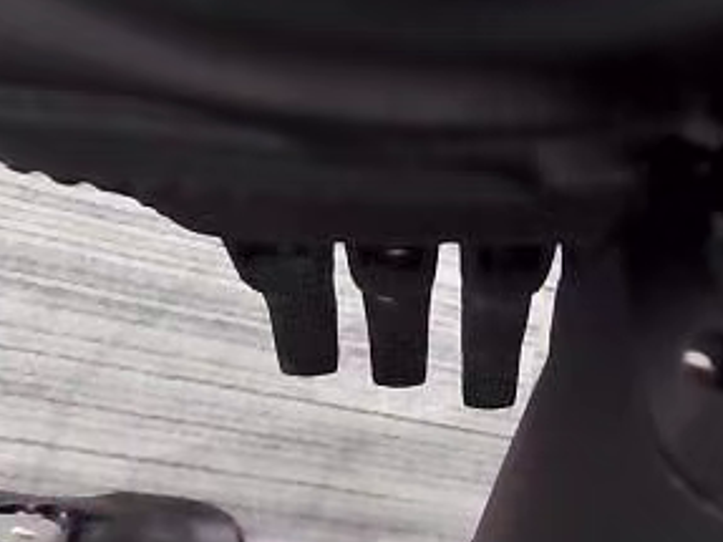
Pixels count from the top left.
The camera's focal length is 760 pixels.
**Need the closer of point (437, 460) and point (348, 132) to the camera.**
Point (348, 132).

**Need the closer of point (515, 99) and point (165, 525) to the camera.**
Point (515, 99).

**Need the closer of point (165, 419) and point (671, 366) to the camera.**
Point (671, 366).

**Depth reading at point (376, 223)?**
8.2 centimetres.

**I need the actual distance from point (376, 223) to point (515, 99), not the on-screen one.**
2.3 centimetres.

